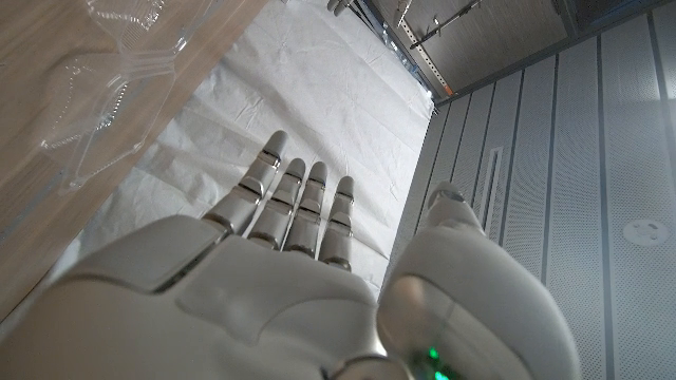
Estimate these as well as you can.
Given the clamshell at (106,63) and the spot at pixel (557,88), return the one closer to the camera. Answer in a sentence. Comparing the clamshell at (106,63) with the spot at pixel (557,88), the nearer to the camera is the clamshell at (106,63).
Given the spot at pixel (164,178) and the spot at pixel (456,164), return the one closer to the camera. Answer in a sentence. Comparing the spot at pixel (164,178) with the spot at pixel (456,164), the nearer to the camera is the spot at pixel (164,178).
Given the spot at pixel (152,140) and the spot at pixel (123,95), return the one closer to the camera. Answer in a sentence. Comparing the spot at pixel (152,140) with the spot at pixel (123,95), the nearer to the camera is the spot at pixel (123,95).
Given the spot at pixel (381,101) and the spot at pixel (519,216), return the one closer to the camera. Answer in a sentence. Comparing the spot at pixel (381,101) with the spot at pixel (519,216), the nearer to the camera is the spot at pixel (381,101).
